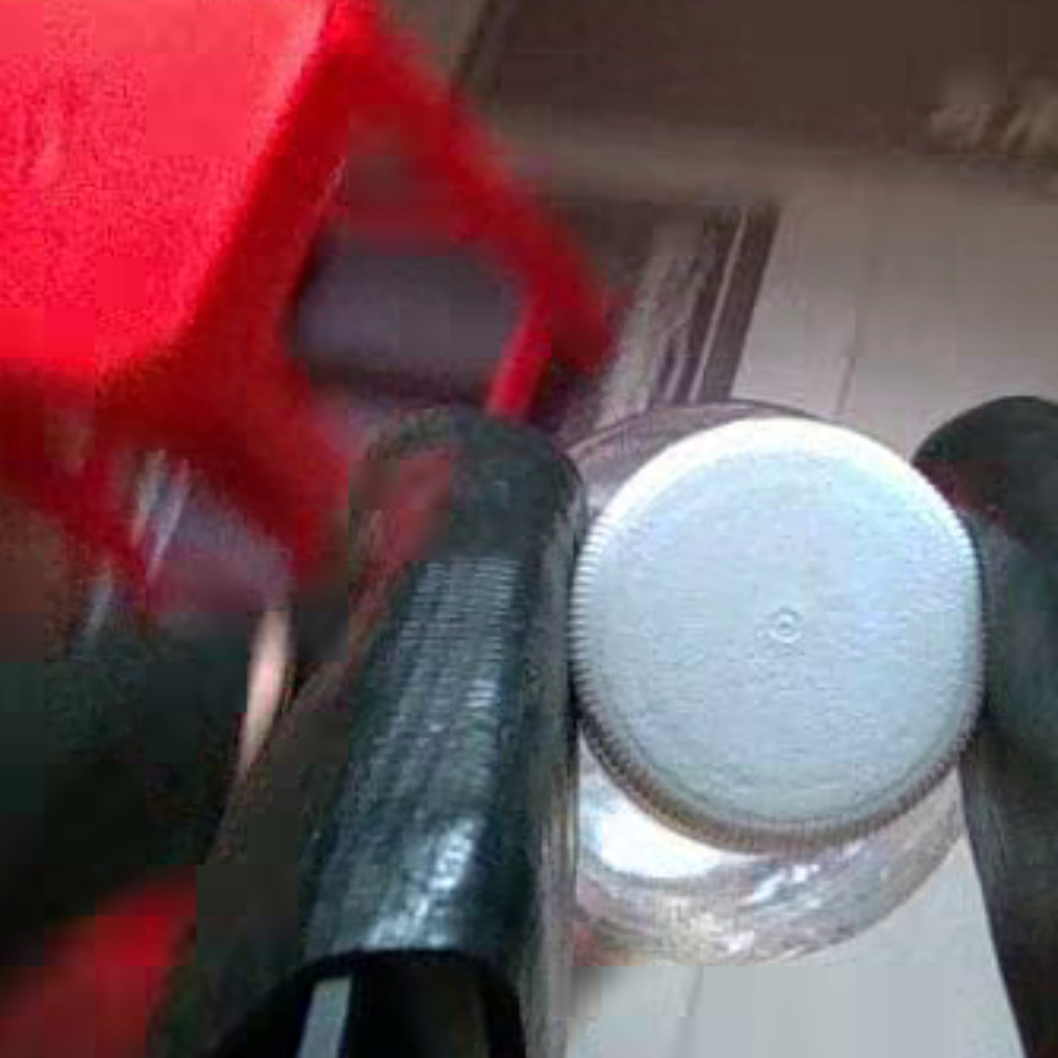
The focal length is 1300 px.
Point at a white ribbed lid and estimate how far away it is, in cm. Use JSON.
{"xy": [774, 581], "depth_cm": 8.4}
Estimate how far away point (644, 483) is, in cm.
8.7
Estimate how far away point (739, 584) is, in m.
0.08
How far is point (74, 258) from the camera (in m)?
0.64
